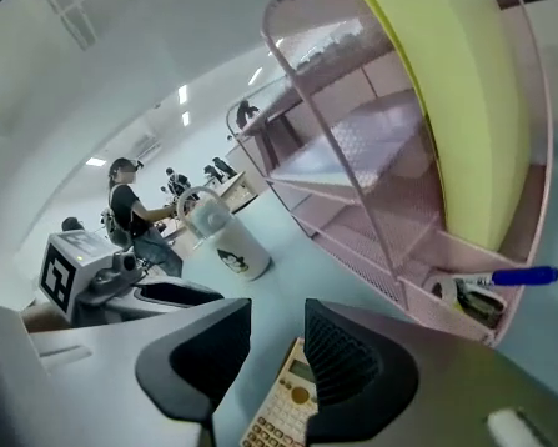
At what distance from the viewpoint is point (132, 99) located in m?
1.647

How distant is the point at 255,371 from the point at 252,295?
0.466 ft

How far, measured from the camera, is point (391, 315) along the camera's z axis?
0.623 feet

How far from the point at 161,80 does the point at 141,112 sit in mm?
477

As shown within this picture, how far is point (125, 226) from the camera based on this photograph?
4.031ft

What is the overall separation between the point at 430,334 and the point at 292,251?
33.1 cm

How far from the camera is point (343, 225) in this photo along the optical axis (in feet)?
1.155

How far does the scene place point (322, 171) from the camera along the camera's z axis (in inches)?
6.94

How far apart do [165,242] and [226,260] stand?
4.824 ft

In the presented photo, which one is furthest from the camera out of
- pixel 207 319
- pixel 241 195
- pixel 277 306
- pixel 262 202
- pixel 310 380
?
pixel 241 195

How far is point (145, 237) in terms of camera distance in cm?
133.3

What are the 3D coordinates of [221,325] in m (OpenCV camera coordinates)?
(-0.024, 0.044, 0.074)

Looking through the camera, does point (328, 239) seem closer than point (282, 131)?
Yes

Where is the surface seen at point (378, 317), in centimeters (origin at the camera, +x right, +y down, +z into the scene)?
(4.3, 4.2, 7.3)

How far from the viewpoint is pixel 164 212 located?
4.977 feet

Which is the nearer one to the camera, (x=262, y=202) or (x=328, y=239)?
(x=328, y=239)

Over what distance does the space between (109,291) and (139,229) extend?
148.3 cm

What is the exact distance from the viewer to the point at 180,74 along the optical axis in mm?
1779

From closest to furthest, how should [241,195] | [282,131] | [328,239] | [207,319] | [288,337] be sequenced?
[207,319], [288,337], [328,239], [282,131], [241,195]

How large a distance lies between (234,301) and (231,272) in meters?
0.378

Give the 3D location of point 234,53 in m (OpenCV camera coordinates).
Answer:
(-0.606, -2.283, 1.926)

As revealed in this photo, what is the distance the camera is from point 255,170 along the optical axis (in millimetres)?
1669
